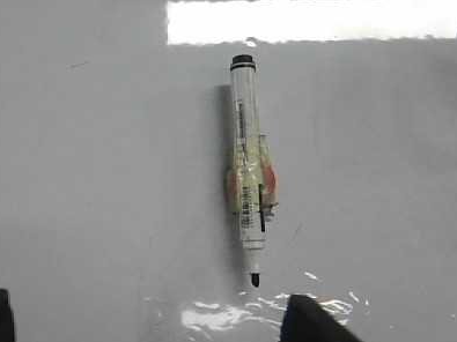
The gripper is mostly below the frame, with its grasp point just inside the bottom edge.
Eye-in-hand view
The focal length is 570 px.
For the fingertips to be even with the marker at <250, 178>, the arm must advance 21 cm.
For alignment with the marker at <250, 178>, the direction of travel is right.
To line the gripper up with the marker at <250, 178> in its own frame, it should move 6 cm right and 5 cm down.
